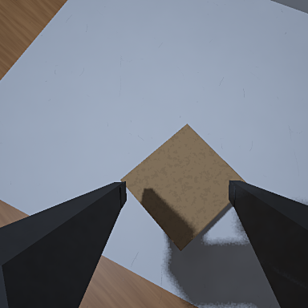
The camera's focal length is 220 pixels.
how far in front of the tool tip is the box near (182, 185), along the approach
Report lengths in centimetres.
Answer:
3.9
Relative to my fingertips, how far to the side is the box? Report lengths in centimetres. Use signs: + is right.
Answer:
+0.5
